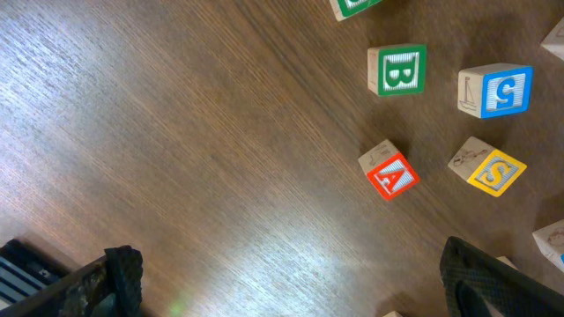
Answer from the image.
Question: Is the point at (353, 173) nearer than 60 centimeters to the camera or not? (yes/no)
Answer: Yes

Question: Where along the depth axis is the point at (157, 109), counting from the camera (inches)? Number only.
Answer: 9.3

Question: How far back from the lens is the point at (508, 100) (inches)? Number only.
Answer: 7.4

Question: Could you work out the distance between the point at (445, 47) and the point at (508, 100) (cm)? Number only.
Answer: 5.6

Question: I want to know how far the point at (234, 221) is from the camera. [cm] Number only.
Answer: 27.4

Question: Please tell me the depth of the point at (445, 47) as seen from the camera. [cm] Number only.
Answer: 20.6

